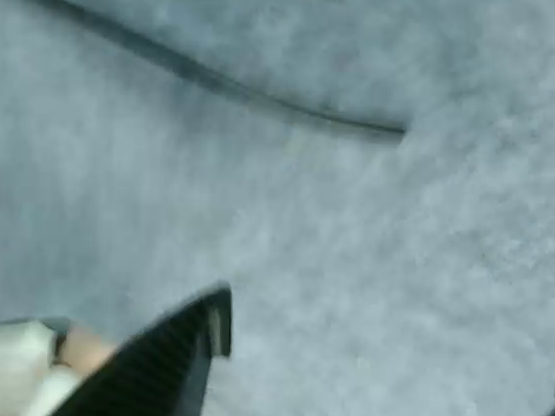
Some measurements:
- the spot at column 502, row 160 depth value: 148 mm.
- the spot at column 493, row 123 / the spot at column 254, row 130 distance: 72 mm.
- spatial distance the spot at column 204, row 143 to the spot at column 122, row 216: 41 mm.
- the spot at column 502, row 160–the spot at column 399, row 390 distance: 107 mm.
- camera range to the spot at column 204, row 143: 148 mm.
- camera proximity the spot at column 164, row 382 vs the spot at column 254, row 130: The spot at column 164, row 382.
